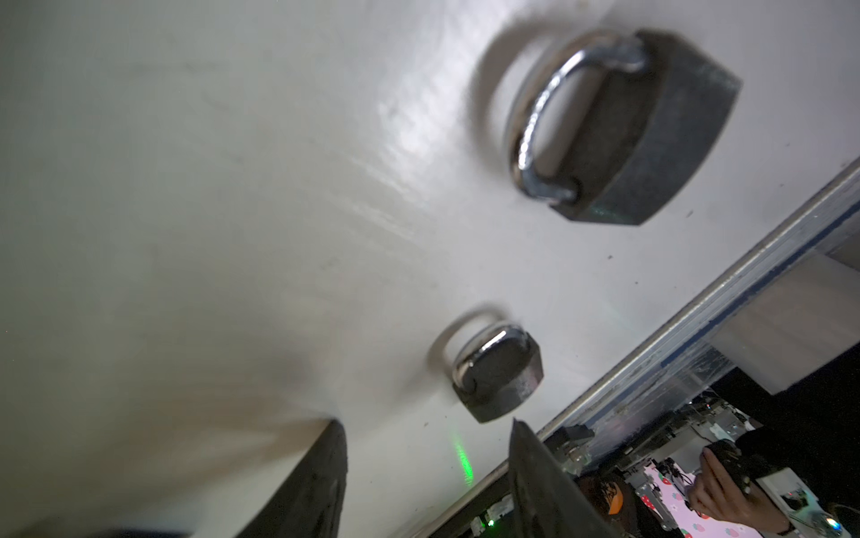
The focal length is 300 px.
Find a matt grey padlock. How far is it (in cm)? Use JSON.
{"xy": [497, 374], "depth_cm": 9.6}
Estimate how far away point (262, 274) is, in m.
0.053
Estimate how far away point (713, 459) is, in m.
0.628
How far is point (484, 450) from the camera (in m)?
0.192
